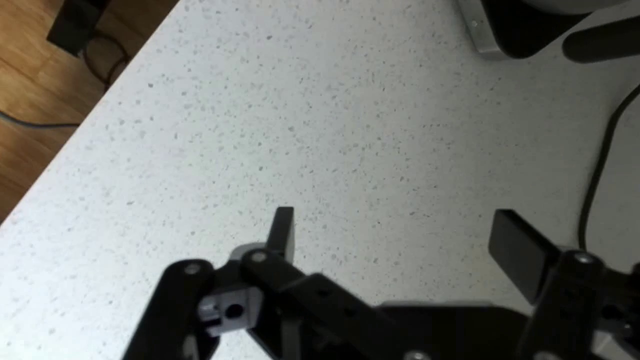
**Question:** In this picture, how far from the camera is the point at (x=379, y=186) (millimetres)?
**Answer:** approximately 332 mm

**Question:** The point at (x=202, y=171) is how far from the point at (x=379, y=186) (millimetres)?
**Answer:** approximately 152 mm

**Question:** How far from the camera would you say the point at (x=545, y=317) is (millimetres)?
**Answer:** approximately 81 mm

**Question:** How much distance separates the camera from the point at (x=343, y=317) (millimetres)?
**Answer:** approximately 82 mm

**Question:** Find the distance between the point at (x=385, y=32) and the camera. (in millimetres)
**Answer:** approximately 297 mm

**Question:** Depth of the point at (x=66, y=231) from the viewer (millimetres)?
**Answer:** approximately 266 mm

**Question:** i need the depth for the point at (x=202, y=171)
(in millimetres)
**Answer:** approximately 283 mm

